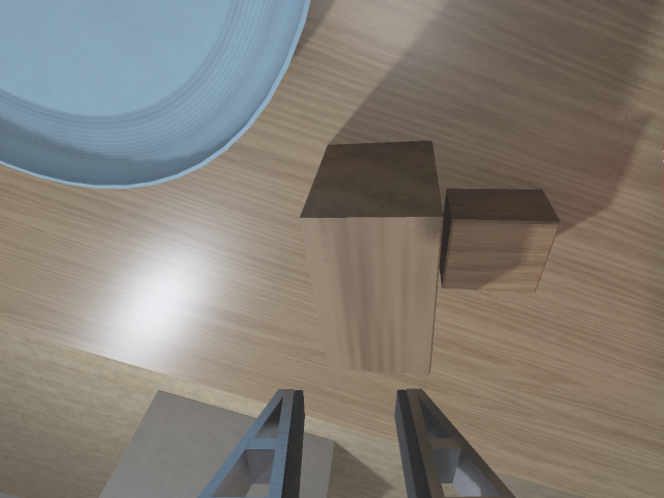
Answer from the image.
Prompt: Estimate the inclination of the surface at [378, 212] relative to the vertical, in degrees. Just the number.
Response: 1

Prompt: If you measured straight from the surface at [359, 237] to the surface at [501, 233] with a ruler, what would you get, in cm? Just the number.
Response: 5

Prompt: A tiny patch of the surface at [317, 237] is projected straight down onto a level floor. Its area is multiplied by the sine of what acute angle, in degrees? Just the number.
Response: 90

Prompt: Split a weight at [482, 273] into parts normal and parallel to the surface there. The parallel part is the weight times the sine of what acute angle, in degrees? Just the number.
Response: 0

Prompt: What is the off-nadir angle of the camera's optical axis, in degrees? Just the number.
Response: 39

